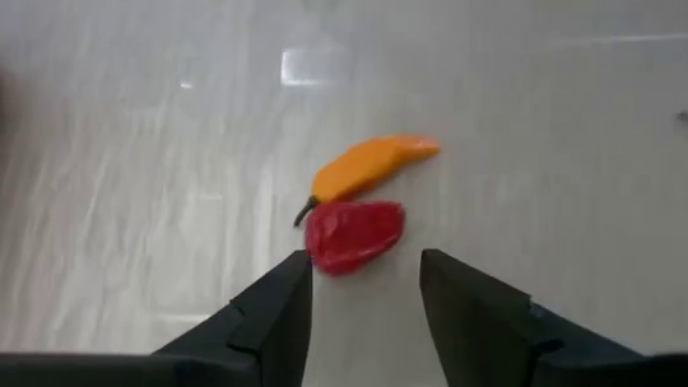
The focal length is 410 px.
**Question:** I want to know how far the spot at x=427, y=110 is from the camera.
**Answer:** Roughly 175 mm.

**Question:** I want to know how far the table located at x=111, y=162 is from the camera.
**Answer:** Roughly 174 mm.

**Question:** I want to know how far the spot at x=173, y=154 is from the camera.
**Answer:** Roughly 174 mm.

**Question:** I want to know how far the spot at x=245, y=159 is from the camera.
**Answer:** Roughly 173 mm.

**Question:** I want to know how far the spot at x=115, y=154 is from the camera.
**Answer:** Roughly 175 mm.

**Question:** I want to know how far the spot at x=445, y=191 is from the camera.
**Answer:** Roughly 167 mm.

